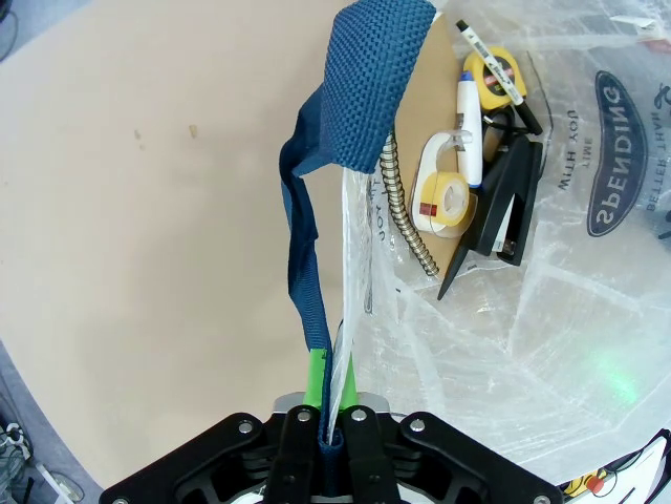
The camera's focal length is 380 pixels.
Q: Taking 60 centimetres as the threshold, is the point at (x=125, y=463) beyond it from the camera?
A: No
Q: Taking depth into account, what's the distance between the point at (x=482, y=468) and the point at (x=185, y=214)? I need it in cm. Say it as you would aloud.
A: Thirty-three centimetres
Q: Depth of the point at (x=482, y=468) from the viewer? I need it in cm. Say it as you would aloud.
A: Eight centimetres
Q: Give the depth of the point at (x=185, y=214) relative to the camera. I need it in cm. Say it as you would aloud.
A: Thirty-four centimetres
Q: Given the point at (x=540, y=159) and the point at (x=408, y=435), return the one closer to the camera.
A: The point at (x=408, y=435)
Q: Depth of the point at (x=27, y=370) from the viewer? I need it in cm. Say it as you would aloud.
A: Thirty-seven centimetres
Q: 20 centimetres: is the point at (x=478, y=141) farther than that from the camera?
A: Yes
